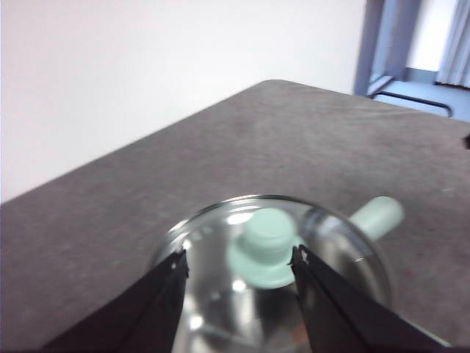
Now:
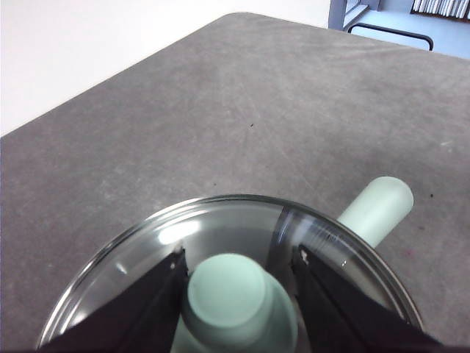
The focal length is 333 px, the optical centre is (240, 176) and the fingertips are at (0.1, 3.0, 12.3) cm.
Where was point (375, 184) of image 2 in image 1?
[373, 201]
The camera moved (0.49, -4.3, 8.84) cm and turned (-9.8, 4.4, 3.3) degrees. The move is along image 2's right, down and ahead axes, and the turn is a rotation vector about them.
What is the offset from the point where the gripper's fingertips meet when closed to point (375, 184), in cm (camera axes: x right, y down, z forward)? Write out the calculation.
In image 1: (373, 201)
Lens distortion: small
Corrected for the turn = (373, 201) rotated by (9.8, -4.4, -3.3) degrees = (344, 137)
Parallax in y = 137 - 184 = -47 px
Pixels from centre = 137 - 176 = -39 px
Depth = (focal length * move down - pixels from centre * move ahead) / parallax = (333 * (-4.3) - (-39) * 8.84) / (-47) = (-1431.9 - (-344.76)) / (-47) = -1087.14 / (-47) = 23.1 cm
Right of the camera = (x - centre x) * depth / focal length = (375 - 240) * 23.1 / 333 = 9.4 cm
Down from the camera = (y - centre y) * depth / focal length = (184 - 176) * 23.1 / 333 = 0.6 cm
Offset = (right, down, depth) - fingertips = (9.4, 0.6, 23.1) - (0.1, 3.0, 12.3) = (9.3, -2.4, 10.8) cm
Between the fingers? no
